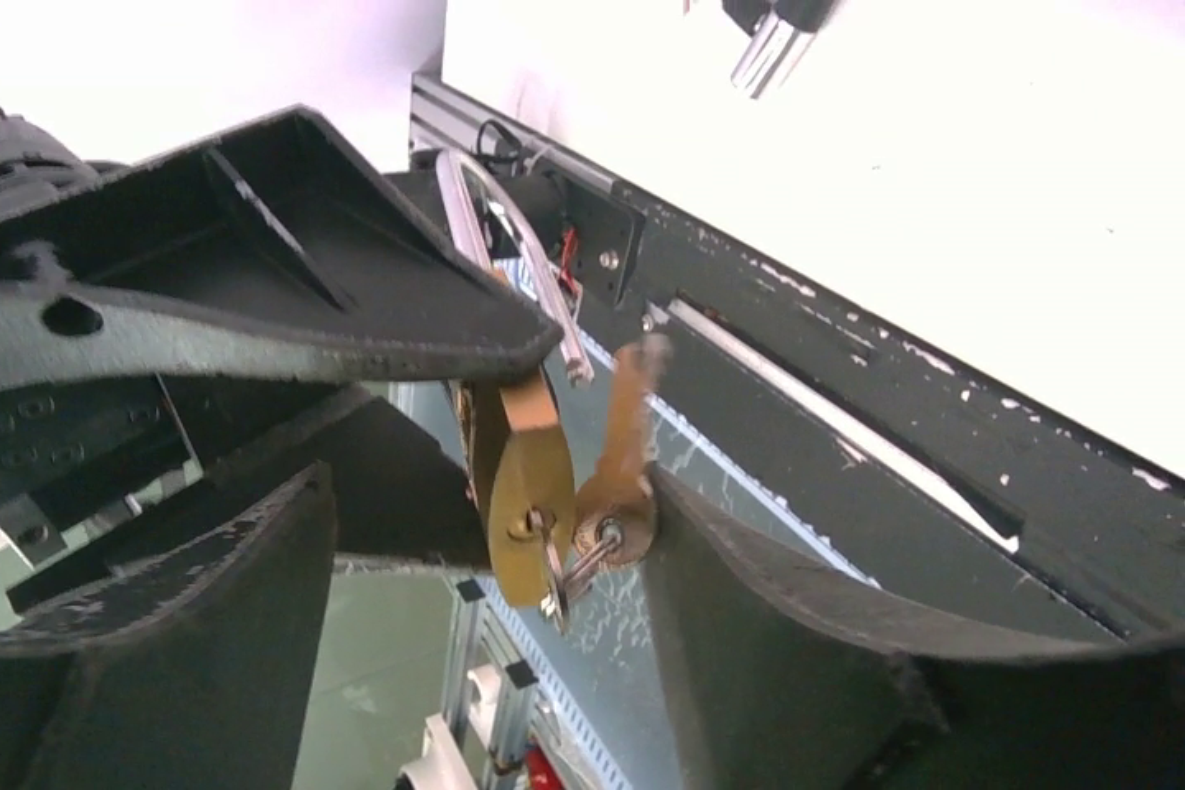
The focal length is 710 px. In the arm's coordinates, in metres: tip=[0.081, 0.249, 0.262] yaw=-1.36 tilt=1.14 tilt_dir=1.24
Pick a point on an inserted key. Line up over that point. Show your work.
Inserted key: at (619, 445)
Going straight down, the gripper lands at: (1100, 310)
Gap right in the image ≈ 0.032 m (as if seen from straight overhead; perspective puts the point's pixel left of the landing spot)
Gap up in the image ≈ 0.020 m (as if seen from straight overhead; perspective puts the point's pixel below the landing spot)
Image right, in the arm's axes = (cos(yaw), sin(yaw)) = (cos(-1.36), sin(-1.36)) = (0.209, -0.978)
Image up, in the arm's axes = (-sin(yaw), cos(yaw)) = (0.978, 0.209)
Move = gap right × image right + gap up × image up = 0.032 × (0.209, -0.978) + 0.020 × (0.978, 0.209) = (0.026, -0.027) m
New position = tip + move = (0.081, 0.249) + (0.026, -0.027) = (0.107, 0.222) m
Length of the move = √(0.026² + (-0.027)²) = 0.037 m
Already lined up (within 0.02 m)? 0.037 ≥ 0.02, so no
